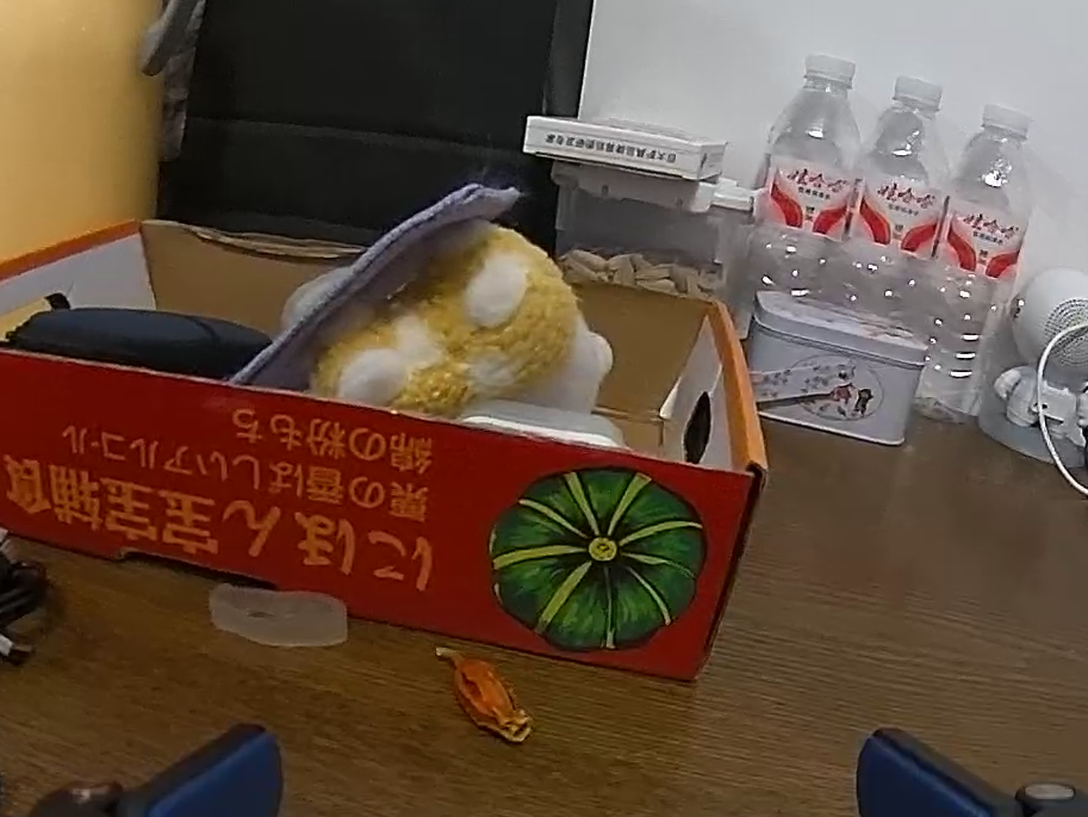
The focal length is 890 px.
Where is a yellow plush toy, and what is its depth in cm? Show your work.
Position in the image: (487, 322)
Opposite edges: (334, 325), (582, 316)
Span in the image = sqrt((582 - 334)**2 + (325 - 316)**2) = 248 px
Actual span ~ 8.8 cm
Distance = focal length * actual span / span in the image = 890 * 8.8 / 248 = 31.6 cm
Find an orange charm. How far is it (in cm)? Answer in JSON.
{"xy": [487, 705], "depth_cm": 22.5}
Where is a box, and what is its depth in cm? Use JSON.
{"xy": [567, 549], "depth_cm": 24.2}
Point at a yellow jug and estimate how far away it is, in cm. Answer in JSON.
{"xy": [64, 48], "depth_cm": 37.2}
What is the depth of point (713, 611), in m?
0.247
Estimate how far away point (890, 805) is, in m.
0.123
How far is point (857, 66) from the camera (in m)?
0.528
